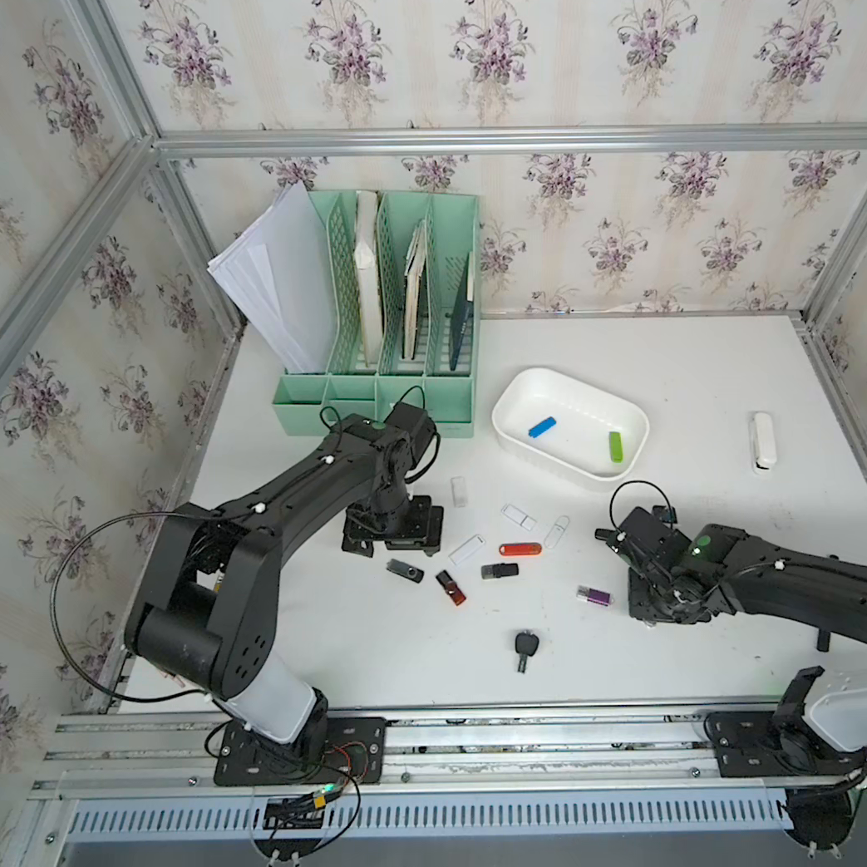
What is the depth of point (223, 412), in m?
1.08
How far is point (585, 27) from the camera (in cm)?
87.4
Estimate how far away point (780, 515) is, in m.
0.96
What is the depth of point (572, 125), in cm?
98.3
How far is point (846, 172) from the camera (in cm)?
103.9
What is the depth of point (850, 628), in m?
0.51
